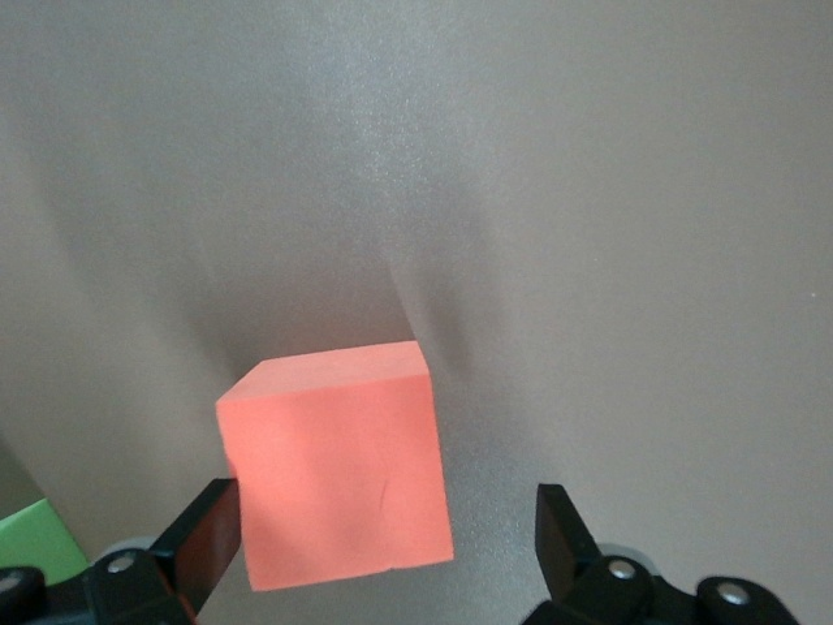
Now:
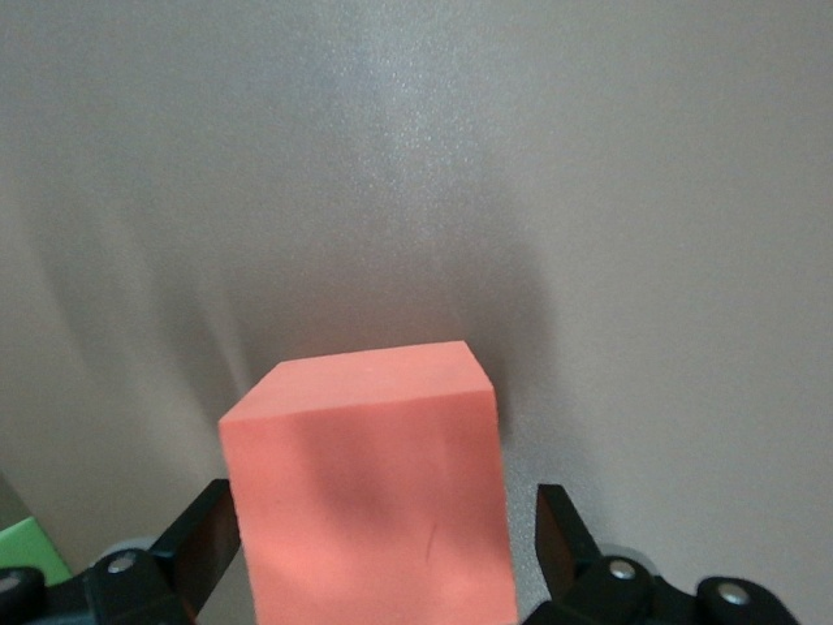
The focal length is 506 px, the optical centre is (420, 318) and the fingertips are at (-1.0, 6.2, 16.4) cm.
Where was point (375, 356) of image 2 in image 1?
[343, 353]
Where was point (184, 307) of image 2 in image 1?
[181, 314]
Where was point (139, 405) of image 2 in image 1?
[142, 398]
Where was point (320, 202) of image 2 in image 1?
[297, 226]
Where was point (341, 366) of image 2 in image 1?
[315, 362]
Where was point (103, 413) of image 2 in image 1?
[109, 405]
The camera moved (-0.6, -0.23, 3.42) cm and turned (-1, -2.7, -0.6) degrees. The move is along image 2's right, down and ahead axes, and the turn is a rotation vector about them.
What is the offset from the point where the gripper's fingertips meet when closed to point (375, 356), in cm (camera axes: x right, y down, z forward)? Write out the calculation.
Match in image 1: (343, 353)
Lens distortion: small
Corrected for the turn = (343, 353) rotated by (1, 2.7, 0.6) degrees = (367, 343)
Shift in y = 343 - 356 = -13 px
Pixels from centre = 343 - 318 = 25 px
Depth = (focal length * move down - pixels from centre * move ahead) / shift = (506 * (-0.23) - 25 * 3.42) / (-13) = (-116.38 - 85.5) / (-13) = -201.88 / (-13) = 15.5 cm
Right of the camera = (x - centre x) * depth / focal length = (375 - 420) * 15.5 / 506 = -1.4 cm
Down from the camera = (y - centre y) * depth / focal length = (356 - 318) * 15.5 / 506 = 1.2 cm
From the fingertips = (right, down, depth) - fingertips = (-1.4, 1.2, 15.5) - (-1.0, 6.2, 16.4) = (-0.4, -5.0, -0.9) cm
Between the fingers? no
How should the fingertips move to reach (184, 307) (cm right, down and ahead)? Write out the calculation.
Match in image 1: (181, 314)
Lens distortion: small
Corrected for the turn = (181, 314) rotated by (1, 2.7, 0.6) degrees = (210, 303)
Shift in x = 210 - 184 = 26 px
Pixels from centre = 210 - 420 = -210 px
Depth = (focal length * move right - pixels from centre * move ahead) / shift = (506 * (-0.6) - (-210) * 3.42) / 26 = (-303.6 - (-718.2)) / 26 = 414.6 / 26 = 15.9 cm
Right of the camera = (x - centre x) * depth / focal length = (184 - 420) * 15.9 / 506 = -7.4 cm
Down from the camera = (y - centre y) * depth / focal length = (307 - 318) * 15.9 / 506 = -0.3 cm
From the fingertips = (right, down, depth) - fingertips = (-7.4, -0.3, 15.9) - (-1.0, 6.2, 16.4) = (-6.4, -6.5, -0.5) cm
Between the fingers? no
